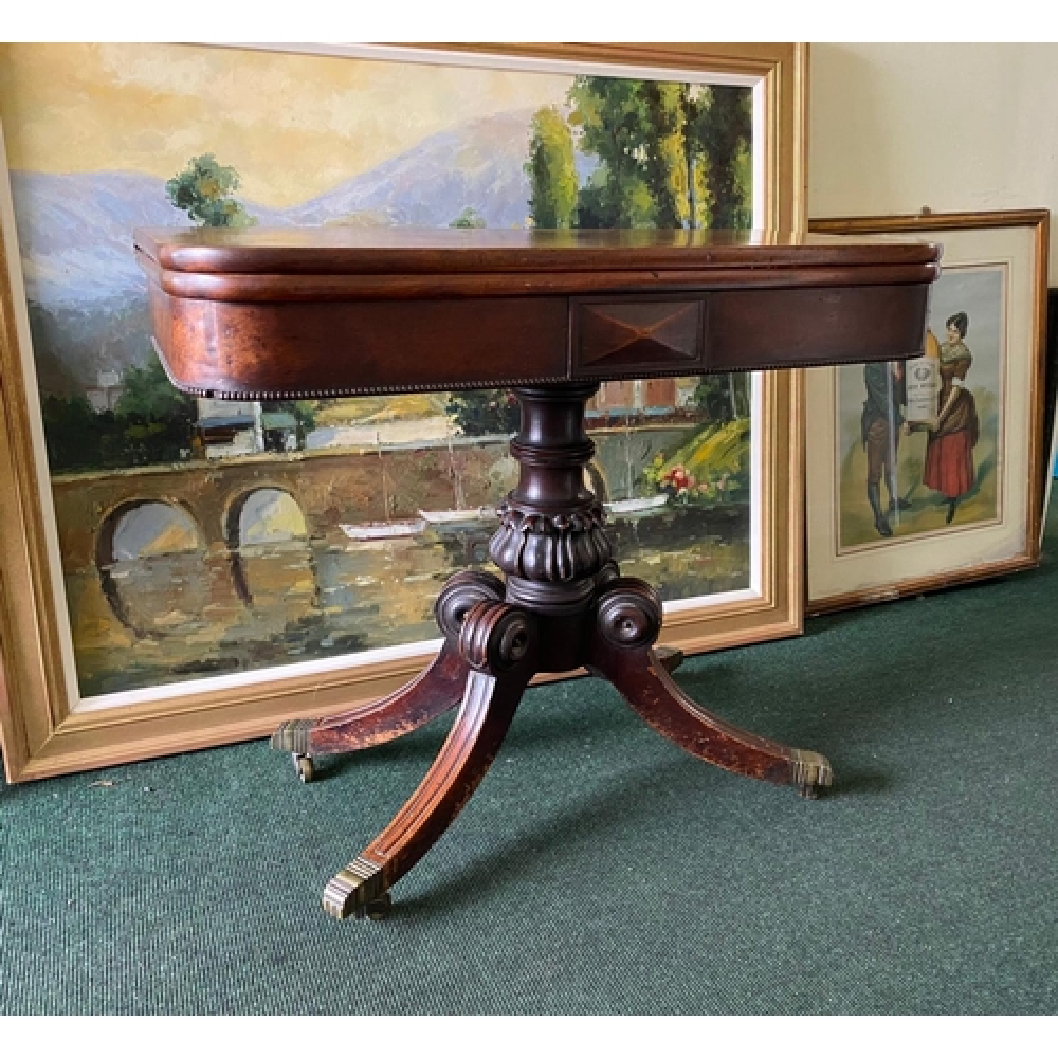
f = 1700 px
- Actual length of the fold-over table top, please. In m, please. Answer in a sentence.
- It comes to about 0.77 metres.
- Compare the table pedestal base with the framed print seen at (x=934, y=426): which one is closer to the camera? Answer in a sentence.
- Pretty sure it's the table pedestal base.
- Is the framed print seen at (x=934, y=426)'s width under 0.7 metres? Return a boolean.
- True
